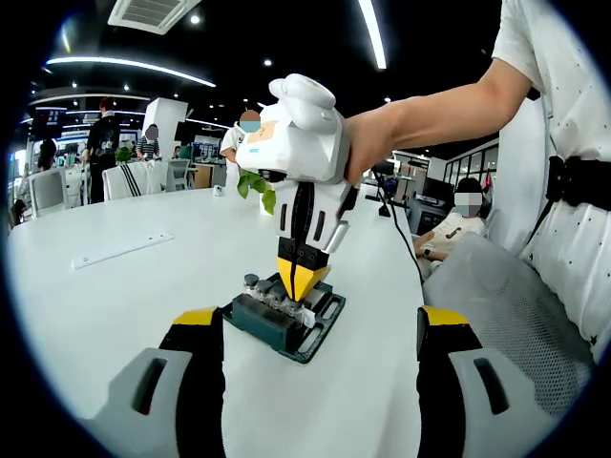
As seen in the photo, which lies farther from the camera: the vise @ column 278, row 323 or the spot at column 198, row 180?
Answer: The spot at column 198, row 180 is farther.
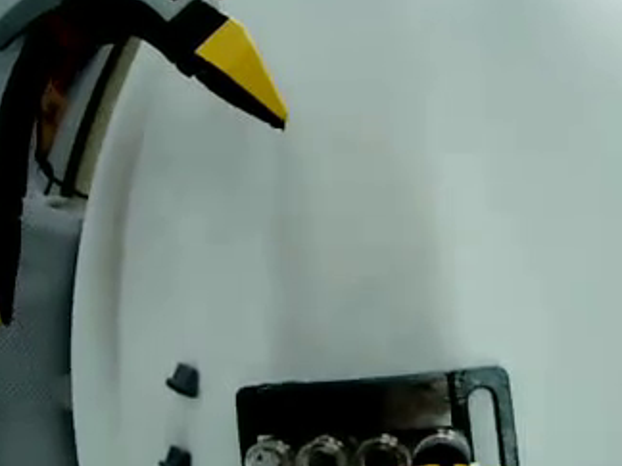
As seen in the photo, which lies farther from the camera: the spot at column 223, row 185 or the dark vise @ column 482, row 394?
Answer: The spot at column 223, row 185 is farther.
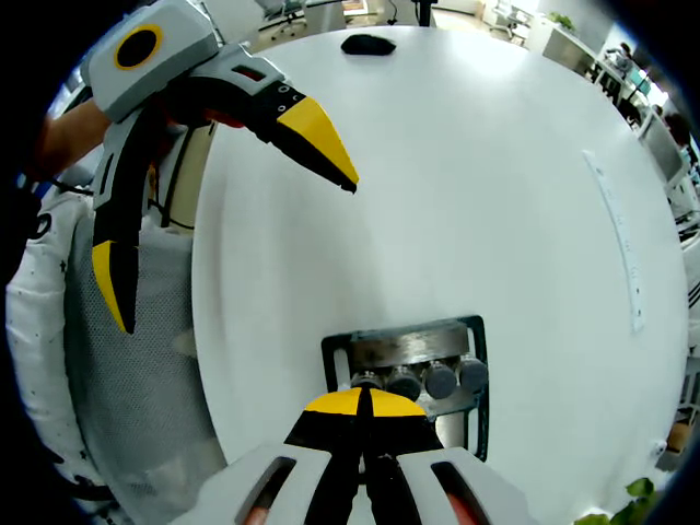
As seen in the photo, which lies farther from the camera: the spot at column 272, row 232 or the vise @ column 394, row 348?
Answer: The spot at column 272, row 232 is farther.
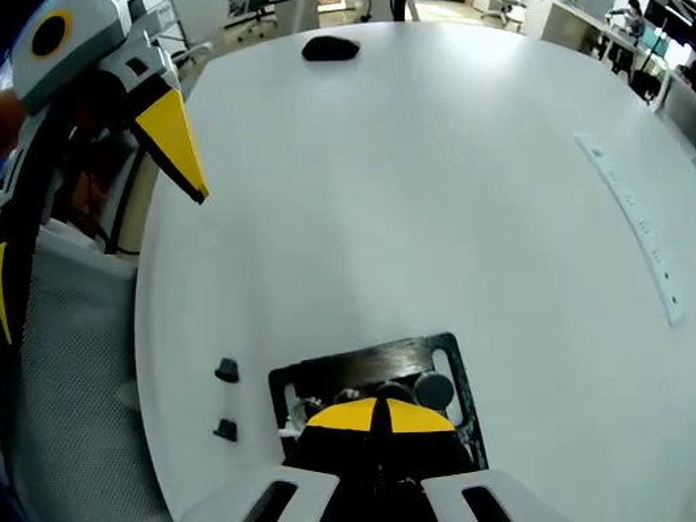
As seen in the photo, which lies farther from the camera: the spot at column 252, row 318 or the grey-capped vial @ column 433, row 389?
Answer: The spot at column 252, row 318 is farther.
